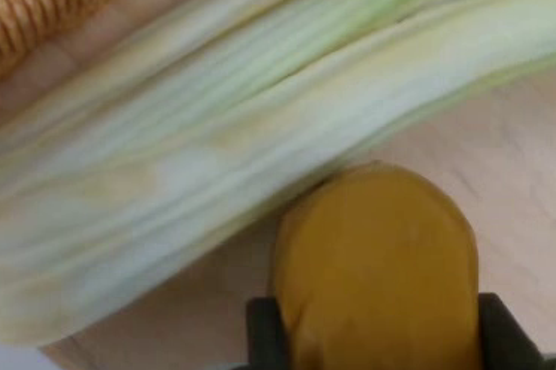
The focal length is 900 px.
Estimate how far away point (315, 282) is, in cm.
18.2
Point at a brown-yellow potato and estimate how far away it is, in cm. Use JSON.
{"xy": [377, 318], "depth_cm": 17.8}
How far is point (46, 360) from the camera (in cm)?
23.7
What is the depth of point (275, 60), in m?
0.209
